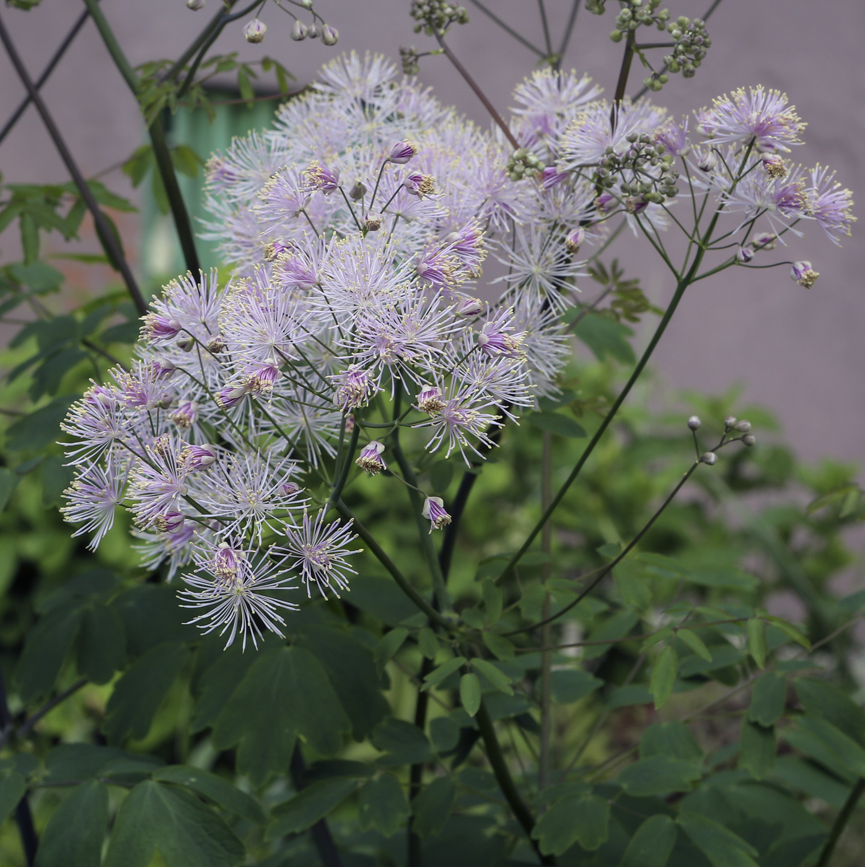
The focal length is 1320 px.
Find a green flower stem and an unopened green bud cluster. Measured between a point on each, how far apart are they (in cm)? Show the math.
Green flower stem: pixel (617, 400), depth ≈ 27.1 cm
Unopened green bud cluster: pixel (641, 170), depth ≈ 28.7 cm
Gap in the image plane ≈ 5.1 cm
Depth gap = 28.7 - 27.1 = 1.6 cm
Total distance = √(gap in the image plane² + depth gap²) = √(5.1² + 1.6²) = 5.3 cm
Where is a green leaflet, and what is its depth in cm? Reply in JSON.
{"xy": [280, 713], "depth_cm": 31.2}
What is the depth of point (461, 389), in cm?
26.7
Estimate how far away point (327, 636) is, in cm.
32.8
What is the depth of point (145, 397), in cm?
27.6
